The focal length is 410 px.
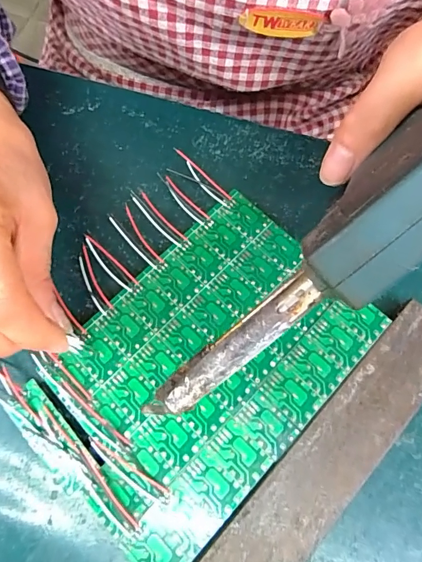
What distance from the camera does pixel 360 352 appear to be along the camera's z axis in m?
0.21

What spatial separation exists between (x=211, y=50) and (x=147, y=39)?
0.04 meters

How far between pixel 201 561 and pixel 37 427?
98mm

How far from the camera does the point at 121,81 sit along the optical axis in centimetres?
34.4

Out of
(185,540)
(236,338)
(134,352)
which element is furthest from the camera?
(134,352)

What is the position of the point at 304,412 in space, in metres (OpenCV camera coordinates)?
(0.047, 0.065, 0.205)

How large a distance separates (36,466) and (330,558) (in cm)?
15.0

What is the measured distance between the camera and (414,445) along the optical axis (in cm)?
21.2

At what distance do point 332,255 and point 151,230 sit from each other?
0.15 metres

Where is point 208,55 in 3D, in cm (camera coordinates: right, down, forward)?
(-0.1, -13.6, 23.7)

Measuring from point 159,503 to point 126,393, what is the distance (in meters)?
0.05

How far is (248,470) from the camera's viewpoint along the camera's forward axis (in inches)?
7.84

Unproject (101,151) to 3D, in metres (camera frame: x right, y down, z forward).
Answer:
(-0.074, -0.088, 0.272)

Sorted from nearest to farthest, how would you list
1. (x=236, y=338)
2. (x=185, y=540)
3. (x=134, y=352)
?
(x=236, y=338)
(x=185, y=540)
(x=134, y=352)

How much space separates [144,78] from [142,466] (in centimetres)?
29.5

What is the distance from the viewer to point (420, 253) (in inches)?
4.91

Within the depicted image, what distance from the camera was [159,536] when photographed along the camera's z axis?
0.626 feet

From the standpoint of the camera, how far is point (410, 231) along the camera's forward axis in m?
0.12

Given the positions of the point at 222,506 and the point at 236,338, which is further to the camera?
the point at 222,506

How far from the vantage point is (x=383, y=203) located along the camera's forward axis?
4.81 inches

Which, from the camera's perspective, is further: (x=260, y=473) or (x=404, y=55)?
(x=260, y=473)

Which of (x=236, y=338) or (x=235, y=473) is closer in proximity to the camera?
(x=236, y=338)

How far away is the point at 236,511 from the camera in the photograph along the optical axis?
0.632ft
